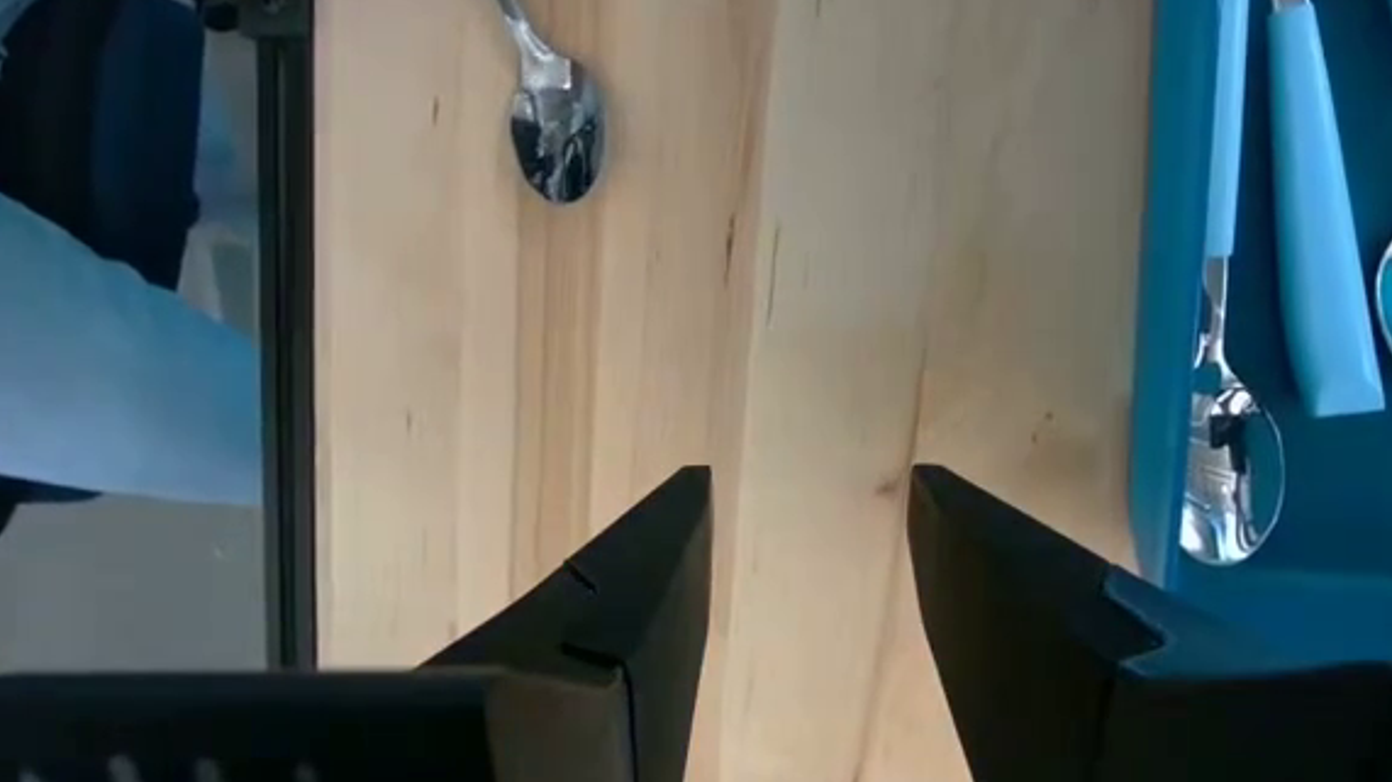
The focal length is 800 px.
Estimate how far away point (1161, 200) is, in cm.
17.9
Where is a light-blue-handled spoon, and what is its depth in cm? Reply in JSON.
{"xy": [554, 108], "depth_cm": 20.9}
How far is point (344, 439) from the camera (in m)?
0.246
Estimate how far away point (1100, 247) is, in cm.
18.6
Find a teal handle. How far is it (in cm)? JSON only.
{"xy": [1324, 295], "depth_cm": 16.8}
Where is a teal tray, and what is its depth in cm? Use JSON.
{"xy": [1388, 576], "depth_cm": 17.8}
